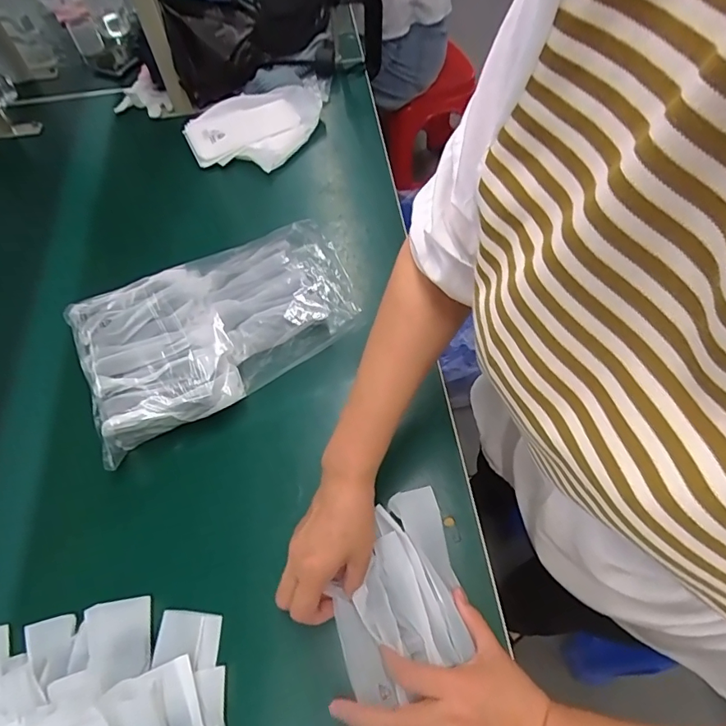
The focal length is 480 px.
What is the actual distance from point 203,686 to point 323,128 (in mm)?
799

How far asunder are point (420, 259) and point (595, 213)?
0.551ft

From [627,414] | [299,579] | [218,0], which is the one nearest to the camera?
[627,414]

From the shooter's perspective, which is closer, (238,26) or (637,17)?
(637,17)

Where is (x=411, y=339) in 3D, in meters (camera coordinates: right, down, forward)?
(0.041, -0.020, 0.407)

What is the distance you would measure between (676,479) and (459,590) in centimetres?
28.0

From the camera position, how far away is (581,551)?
380 mm

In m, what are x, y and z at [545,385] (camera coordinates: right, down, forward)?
(0.097, 0.012, 0.257)

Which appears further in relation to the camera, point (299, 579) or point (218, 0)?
point (218, 0)

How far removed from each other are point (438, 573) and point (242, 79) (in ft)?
2.767

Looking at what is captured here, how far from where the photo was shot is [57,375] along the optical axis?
40.80 inches

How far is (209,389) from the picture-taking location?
0.519 metres

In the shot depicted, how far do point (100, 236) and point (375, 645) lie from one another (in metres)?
1.044

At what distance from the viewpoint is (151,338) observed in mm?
541

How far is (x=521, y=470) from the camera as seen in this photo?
0.445m

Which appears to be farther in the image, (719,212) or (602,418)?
(602,418)

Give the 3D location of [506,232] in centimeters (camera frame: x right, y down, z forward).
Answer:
(8.1, -7.4, 27.1)

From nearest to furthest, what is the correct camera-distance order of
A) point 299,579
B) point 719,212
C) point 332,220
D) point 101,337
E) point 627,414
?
point 719,212
point 627,414
point 299,579
point 101,337
point 332,220

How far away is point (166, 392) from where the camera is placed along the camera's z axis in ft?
1.671

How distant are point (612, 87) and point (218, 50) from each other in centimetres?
78.1

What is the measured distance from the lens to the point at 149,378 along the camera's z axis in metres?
0.514

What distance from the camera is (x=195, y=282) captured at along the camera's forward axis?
596mm

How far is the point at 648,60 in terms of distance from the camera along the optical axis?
19.2 centimetres
